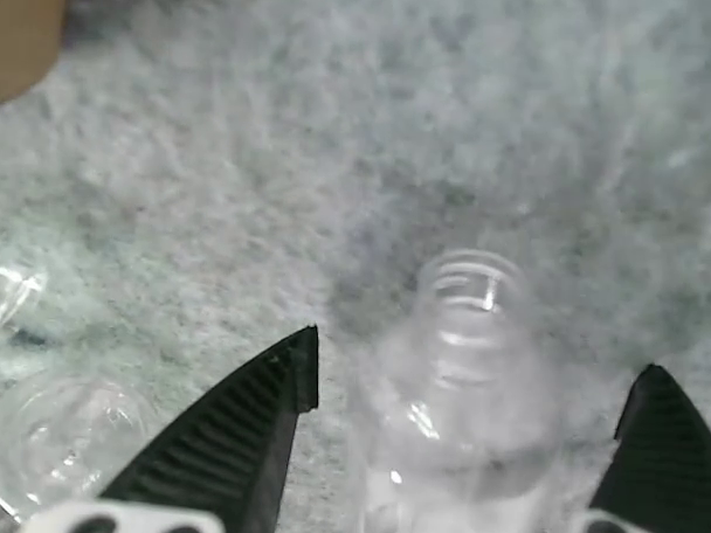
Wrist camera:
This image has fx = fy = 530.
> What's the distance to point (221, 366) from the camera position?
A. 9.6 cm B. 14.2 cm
B.
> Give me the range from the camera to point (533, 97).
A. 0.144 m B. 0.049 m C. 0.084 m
C.
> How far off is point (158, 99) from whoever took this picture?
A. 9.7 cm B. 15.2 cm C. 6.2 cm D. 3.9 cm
A.
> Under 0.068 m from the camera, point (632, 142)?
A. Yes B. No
B.
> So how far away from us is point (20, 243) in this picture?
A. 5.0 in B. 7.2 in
A.
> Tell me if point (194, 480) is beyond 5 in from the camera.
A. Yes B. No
B.
